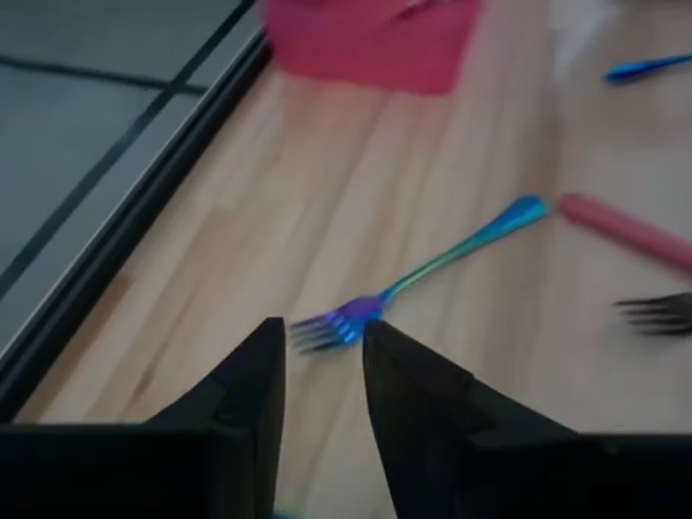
Splitting the photo down the middle, which half would be wrong to throw away if the dark fork at x=685, y=315 is needed, left or right? right
If a laser pointer's dot moved from the blue-teal fork at x=329, y=330 to the dark fork at x=685, y=315 on a screen displaying this picture, would it travel left or right? right
Pulled directly away from the camera, would the dark fork at x=685, y=315 lead the way ahead of the blue-handled fork at x=624, y=72? no
Which side of centre would the blue-handled fork at x=624, y=72 appear on in a copy of this photo wrongly mirrored left-to-right twice, right or left? right
Consider two statements: the blue-handled fork at x=624, y=72 is to the right of the blue-teal fork at x=329, y=330, and the blue-handled fork at x=624, y=72 is to the left of the blue-teal fork at x=329, y=330. Which statement holds, the second claim or the first claim? the first claim
